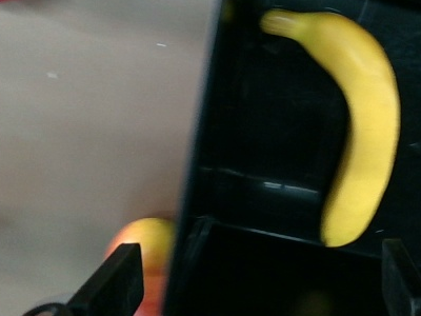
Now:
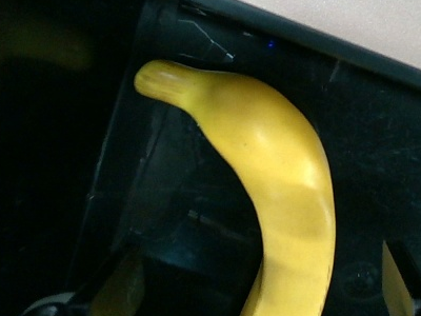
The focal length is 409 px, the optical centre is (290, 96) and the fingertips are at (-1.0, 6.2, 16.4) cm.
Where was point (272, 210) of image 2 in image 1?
[358, 92]
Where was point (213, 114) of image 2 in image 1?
[317, 36]
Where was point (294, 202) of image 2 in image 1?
[371, 86]
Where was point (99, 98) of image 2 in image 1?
[237, 39]
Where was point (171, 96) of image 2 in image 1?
[286, 31]
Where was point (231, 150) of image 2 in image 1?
[329, 60]
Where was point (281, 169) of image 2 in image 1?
[363, 65]
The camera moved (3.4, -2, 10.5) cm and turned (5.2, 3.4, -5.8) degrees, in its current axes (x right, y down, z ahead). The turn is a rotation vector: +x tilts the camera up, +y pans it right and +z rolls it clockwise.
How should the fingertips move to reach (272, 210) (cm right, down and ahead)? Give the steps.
Match in image 1: (358, 92)
Lens distortion: small
Corrected for the turn = (358, 92) rotated by (-5.2, -3.4, 5.8) degrees = (332, 135)
Parallax in y = 135 − 210 = -75 px
Pixels from centre = 135 − 96 = 39 px
Depth = (focal length × move down − pixels from centre × move ahead) ÷ parallax = (409 × (-2) − 39 × 10.5) ÷ (-75) = (-818 − 409.5) ÷ (-75) = -1227.5 ÷ (-75) = 16.4 cm
Right of the camera = (x − centre x) × depth ÷ focal length = (272 − 290) × 16.4 ÷ 409 = -0.7 cm
Down from the camera = (y − centre y) × depth ÷ focal length = (210 − 96) × 16.4 ÷ 409 = 4.6 cm
Offset = (right, down, depth) − fingertips = (-0.7, 4.6, 16.4) − (-1.0, 6.2, 16.4) = (0.3, -1.6, 0.0) cm
Between the fingers? maybe
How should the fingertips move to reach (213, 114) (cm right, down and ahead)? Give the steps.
Match in image 1: (317, 36)
Lens distortion: small
Corrected for the turn = (317, 36) rotated by (-5.2, -3.4, 5.8) degrees = (297, 75)
Parallax in x = 297 − 213 = 84 px
Pixels from centre = 297 − 290 = 7 px
Depth = (focal length × move right − pixels from centre × move ahead) ÷ parallax = (409 × 3.4 − 7 × 10.5) ÷ 84 = (1390.6 − 73.5) ÷ 84 = 1317.1 ÷ 84 = 15.7 cm
Right of the camera = (x − centre x) × depth ÷ focal length = (213 − 290) × 15.7 ÷ 409 = -3.0 cm
Down from the camera = (y − centre y) × depth ÷ focal length = (114 − 96) × 15.7 ÷ 409 = 0.7 cm
Offset = (right, down, depth) − fingertips = (-3.0, 0.7, 15.7) − (-1.0, 6.2, 16.4) = (-2.0, -5.5, -0.7) cm
Between the fingers? no
